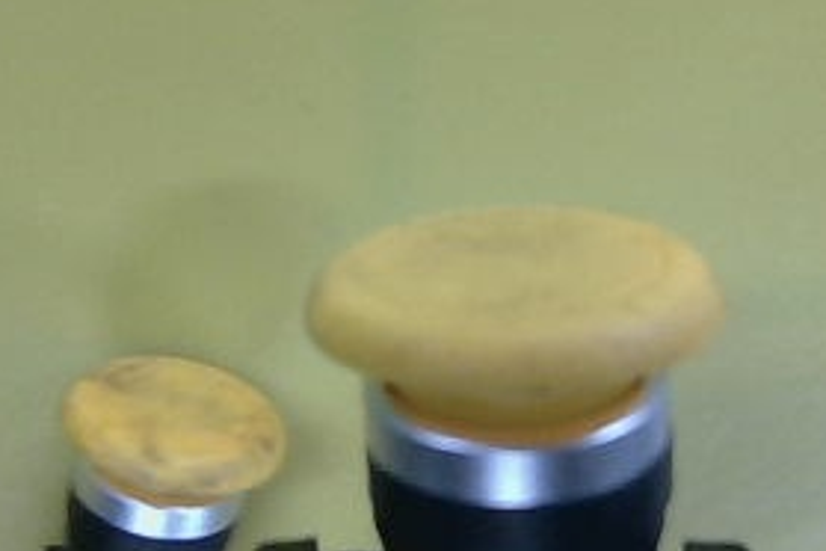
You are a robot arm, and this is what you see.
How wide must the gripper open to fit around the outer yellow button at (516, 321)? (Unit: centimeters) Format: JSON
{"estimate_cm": 4.3}

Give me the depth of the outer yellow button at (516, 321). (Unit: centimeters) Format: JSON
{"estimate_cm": 13.5}

